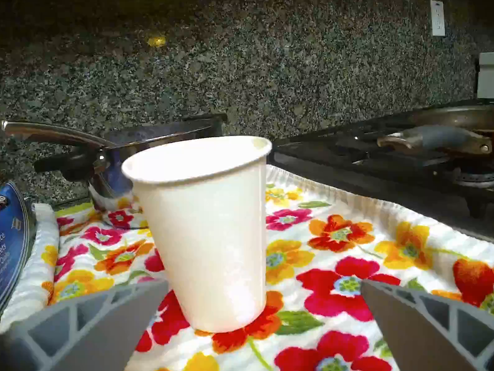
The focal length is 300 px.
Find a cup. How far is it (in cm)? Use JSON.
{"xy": [201, 189], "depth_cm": 13.7}
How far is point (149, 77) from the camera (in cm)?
55.0
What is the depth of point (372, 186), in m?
0.354
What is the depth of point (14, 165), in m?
0.479
